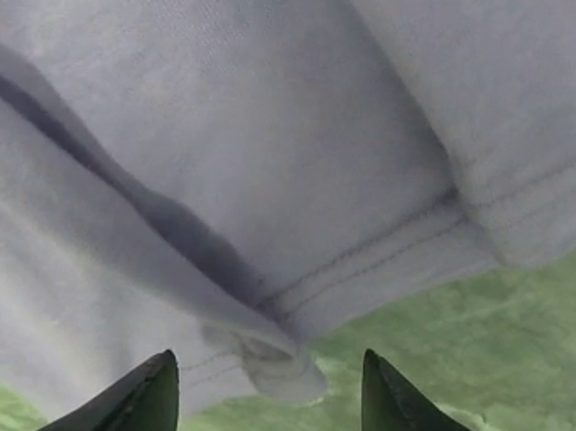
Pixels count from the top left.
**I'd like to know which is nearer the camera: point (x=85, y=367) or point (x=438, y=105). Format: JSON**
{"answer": "point (x=438, y=105)"}

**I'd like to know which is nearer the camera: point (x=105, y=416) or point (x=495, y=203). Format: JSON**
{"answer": "point (x=105, y=416)"}

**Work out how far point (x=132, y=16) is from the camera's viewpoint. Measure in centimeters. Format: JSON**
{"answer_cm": 11.5}

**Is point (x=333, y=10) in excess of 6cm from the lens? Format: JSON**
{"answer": true}

